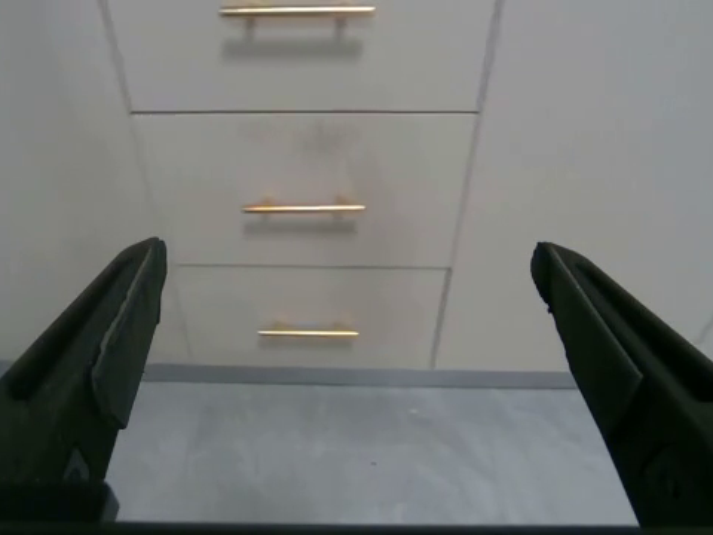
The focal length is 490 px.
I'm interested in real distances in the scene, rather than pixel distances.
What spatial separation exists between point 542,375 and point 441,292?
294 mm

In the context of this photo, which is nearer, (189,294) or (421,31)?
(421,31)

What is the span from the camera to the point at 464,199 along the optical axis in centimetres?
62.4

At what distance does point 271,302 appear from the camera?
2.348ft

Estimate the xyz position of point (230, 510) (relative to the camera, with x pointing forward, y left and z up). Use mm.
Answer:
(709, 186, -361)

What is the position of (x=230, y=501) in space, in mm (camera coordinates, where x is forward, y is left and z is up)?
(717, 189, -351)

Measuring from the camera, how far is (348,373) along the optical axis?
0.868 m

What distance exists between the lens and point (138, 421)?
2.702 feet

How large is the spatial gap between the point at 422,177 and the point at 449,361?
336 mm

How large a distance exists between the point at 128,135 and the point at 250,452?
51.7cm

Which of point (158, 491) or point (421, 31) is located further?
point (158, 491)

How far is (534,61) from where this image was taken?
52.9cm

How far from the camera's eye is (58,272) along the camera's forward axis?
679 millimetres

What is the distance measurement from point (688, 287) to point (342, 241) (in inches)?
19.84

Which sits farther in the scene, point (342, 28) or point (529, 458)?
point (529, 458)

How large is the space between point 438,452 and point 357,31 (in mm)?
621

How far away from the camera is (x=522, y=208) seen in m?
0.637

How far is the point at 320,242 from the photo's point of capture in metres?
0.653

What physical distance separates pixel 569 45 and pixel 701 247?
35.8 centimetres

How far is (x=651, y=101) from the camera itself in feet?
1.842

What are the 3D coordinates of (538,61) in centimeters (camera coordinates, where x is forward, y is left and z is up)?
(52.9, -19.1, 21.7)
